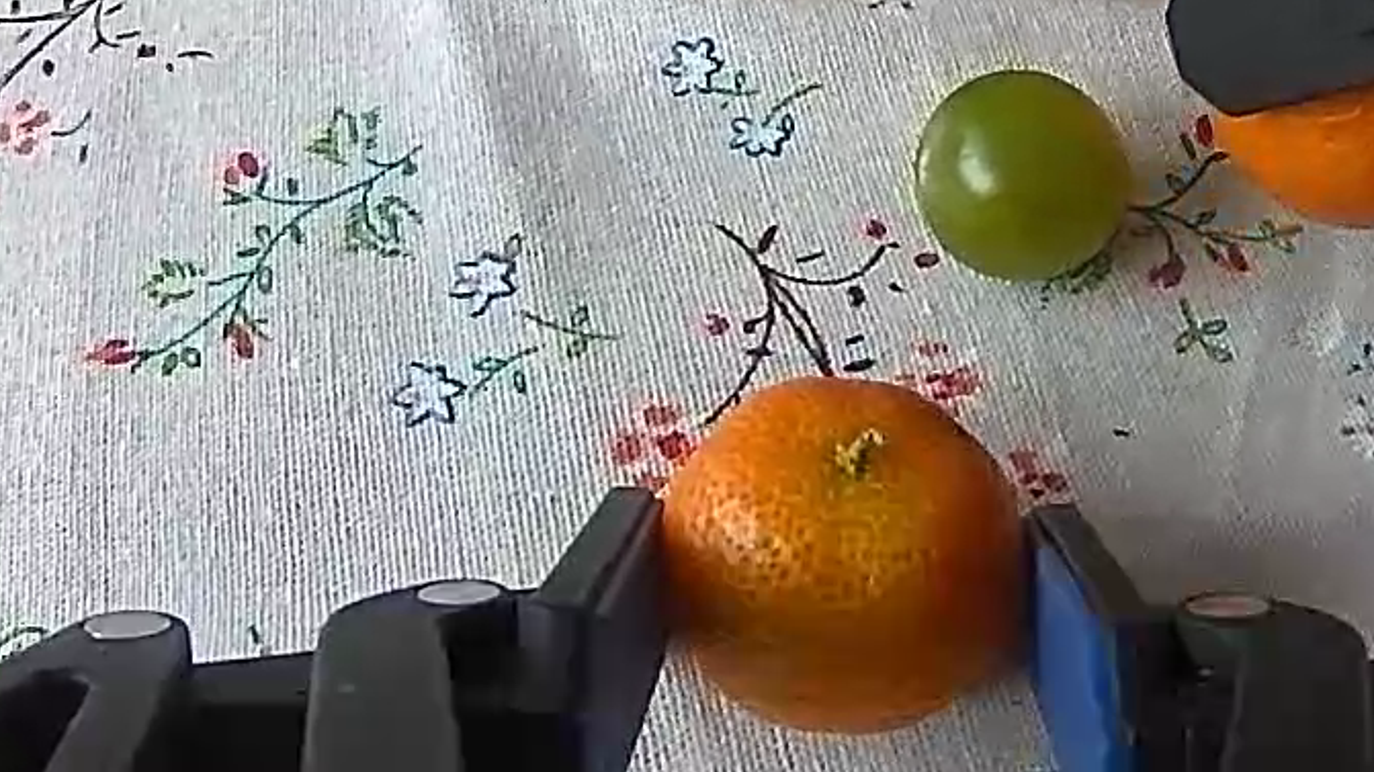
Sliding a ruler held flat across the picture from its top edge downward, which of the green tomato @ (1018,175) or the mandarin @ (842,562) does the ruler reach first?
the green tomato
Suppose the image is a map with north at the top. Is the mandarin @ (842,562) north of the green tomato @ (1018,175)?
no
